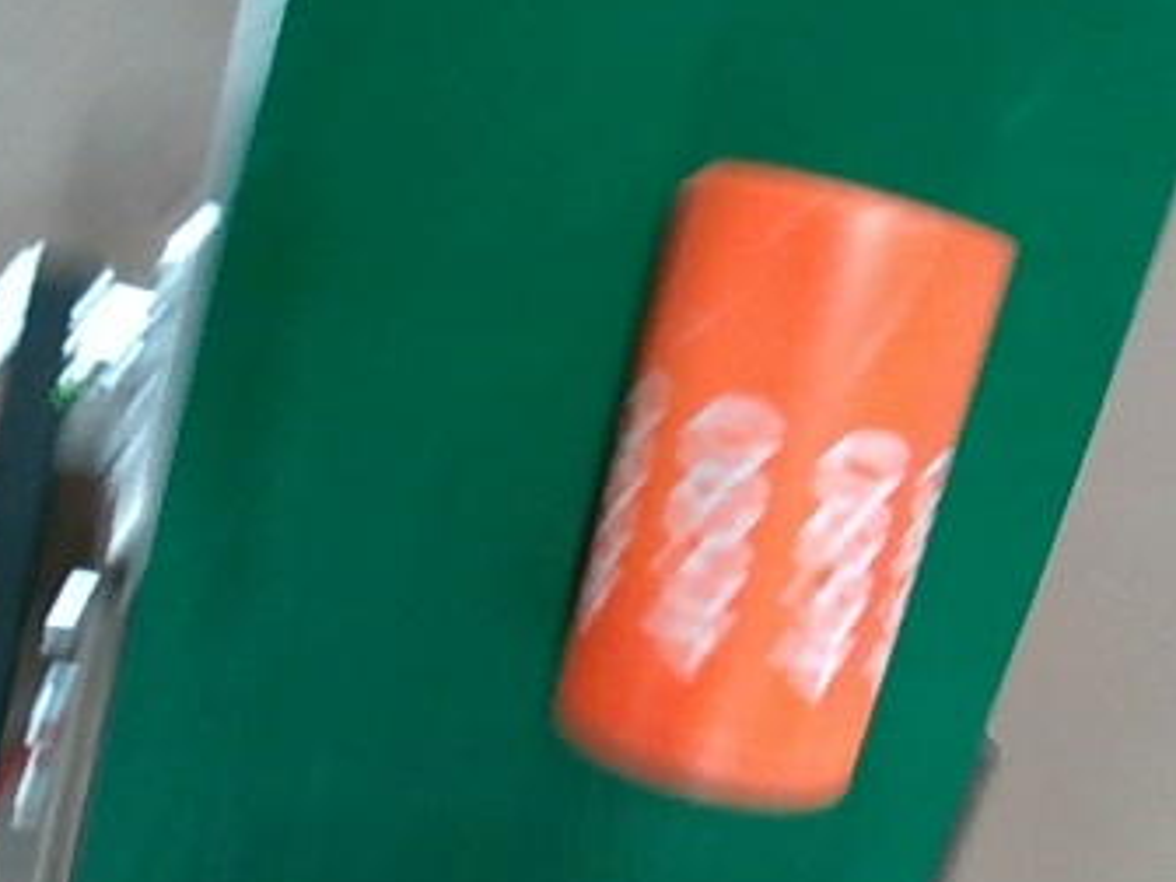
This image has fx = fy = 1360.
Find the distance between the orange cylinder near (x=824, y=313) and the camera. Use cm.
I'd say 19.0 cm.
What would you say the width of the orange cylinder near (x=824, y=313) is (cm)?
My estimate is 4.8 cm.
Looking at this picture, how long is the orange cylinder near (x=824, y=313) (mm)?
around 93 mm
